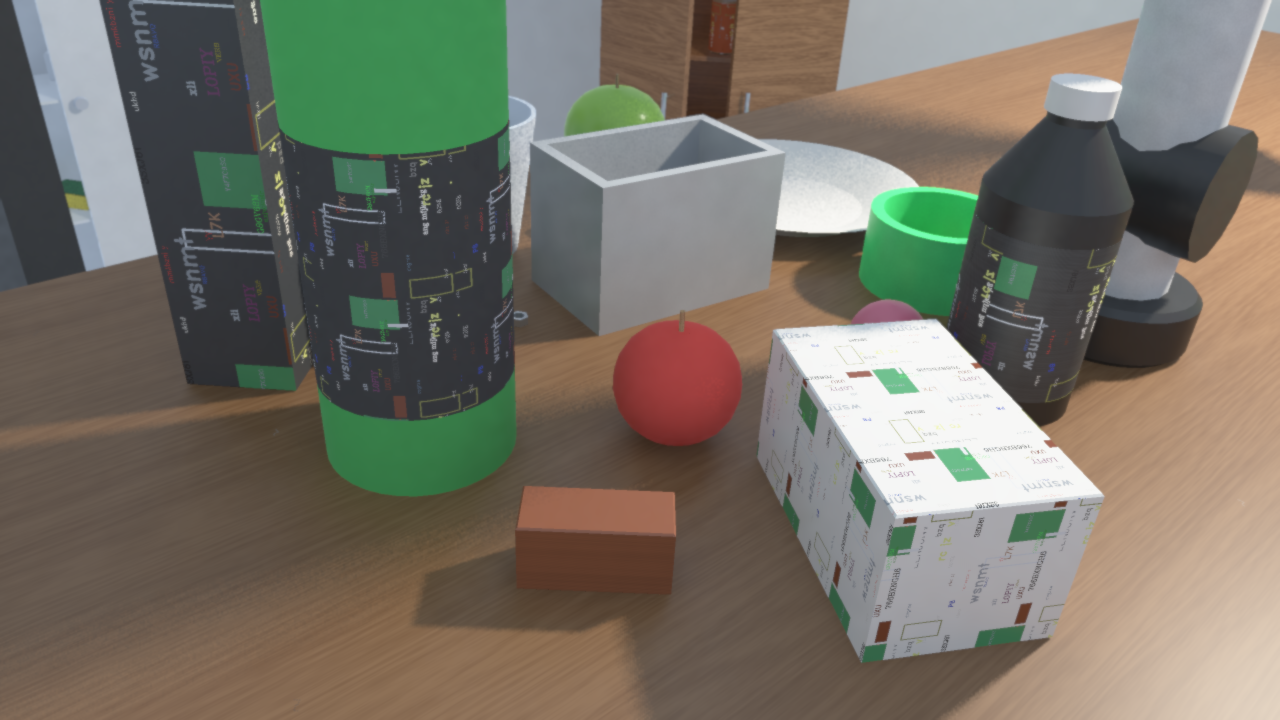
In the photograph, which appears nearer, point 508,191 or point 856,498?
point 856,498

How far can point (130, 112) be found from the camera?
421 millimetres

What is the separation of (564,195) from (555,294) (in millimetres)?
68

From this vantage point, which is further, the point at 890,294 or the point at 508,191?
the point at 890,294

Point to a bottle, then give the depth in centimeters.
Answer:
[1044, 248], 44.6 centimeters

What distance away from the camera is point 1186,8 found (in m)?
0.471

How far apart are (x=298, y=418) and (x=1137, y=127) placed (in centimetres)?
45.1

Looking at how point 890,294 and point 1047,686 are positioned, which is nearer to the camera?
point 1047,686

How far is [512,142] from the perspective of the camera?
586mm

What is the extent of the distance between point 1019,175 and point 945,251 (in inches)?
5.06

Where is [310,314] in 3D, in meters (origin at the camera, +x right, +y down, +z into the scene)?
(-0.135, -0.019, 0.400)

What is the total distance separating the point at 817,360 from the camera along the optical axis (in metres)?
0.405

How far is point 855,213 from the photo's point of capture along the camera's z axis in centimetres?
72.0

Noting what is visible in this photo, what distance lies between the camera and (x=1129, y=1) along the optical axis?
2783mm

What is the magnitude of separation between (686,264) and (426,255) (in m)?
0.225

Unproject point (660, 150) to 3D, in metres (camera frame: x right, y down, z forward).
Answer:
(0.013, -0.131, 0.612)

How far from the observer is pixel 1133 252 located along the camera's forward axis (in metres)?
0.533

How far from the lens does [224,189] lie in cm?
43.7
